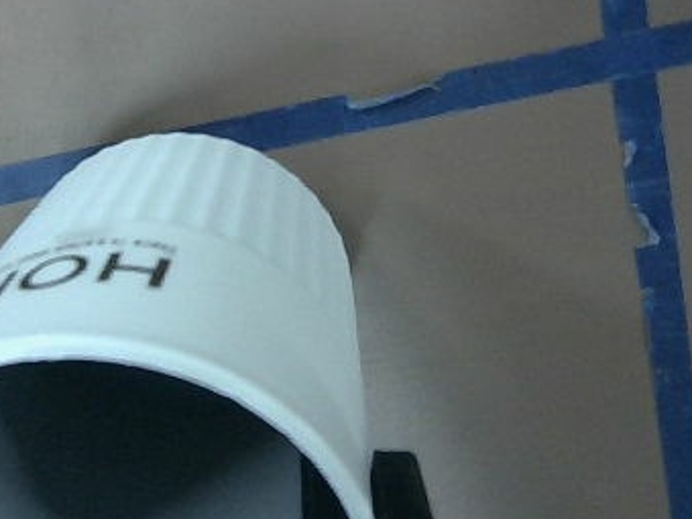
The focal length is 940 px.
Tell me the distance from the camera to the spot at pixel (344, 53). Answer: It's about 21.5 centimeters away.
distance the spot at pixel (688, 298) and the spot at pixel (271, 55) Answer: It's about 11.6 centimeters.
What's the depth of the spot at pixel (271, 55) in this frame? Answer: Maybe 21.7 centimeters.
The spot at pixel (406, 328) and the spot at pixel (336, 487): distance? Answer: approx 11.0 centimeters
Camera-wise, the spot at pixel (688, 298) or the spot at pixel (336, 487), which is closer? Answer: Going with the spot at pixel (336, 487).
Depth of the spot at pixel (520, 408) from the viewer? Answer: The spot at pixel (520, 408) sits about 24.9 centimeters away.
